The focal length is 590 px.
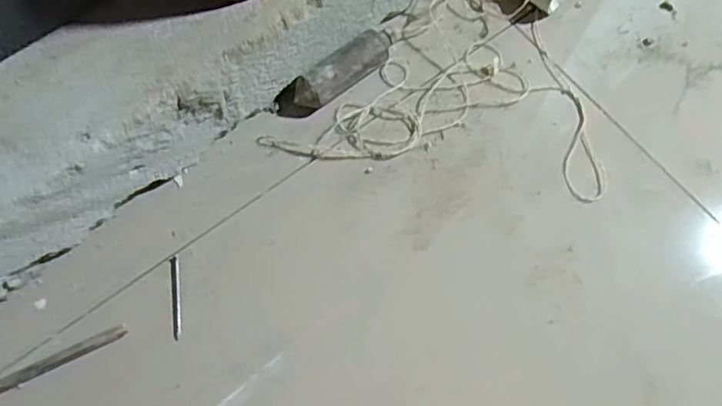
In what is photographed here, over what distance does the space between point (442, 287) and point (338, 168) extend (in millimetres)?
100

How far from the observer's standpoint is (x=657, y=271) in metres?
0.359

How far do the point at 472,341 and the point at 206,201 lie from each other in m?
0.183

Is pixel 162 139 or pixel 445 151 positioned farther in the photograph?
pixel 445 151

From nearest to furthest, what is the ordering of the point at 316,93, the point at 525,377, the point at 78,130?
the point at 78,130 → the point at 525,377 → the point at 316,93

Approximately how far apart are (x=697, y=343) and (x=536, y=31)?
22.9cm

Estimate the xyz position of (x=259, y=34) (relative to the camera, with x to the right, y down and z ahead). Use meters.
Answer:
(-0.057, -0.094, 0.326)

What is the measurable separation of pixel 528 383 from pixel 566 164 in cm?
14.2

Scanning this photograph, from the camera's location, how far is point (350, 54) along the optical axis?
1.248 ft

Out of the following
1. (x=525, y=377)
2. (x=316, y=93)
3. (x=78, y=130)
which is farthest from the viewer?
(x=316, y=93)

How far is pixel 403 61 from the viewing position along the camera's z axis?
0.406 meters

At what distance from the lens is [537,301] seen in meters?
0.352

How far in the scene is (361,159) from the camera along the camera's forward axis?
1.240ft

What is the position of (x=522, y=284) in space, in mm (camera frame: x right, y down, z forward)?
(98, 49, 356)

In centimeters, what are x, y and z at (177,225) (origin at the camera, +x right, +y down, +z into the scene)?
(-11.3, 1.4, 36.2)

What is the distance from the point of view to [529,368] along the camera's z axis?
0.339 m

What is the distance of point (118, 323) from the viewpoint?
0.335m

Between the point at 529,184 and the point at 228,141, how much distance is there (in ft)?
0.646

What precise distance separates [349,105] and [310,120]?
0.028 m

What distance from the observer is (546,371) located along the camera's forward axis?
0.338 meters

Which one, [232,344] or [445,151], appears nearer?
[232,344]

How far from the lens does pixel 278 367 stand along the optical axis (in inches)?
13.19

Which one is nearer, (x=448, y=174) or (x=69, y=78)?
(x=69, y=78)
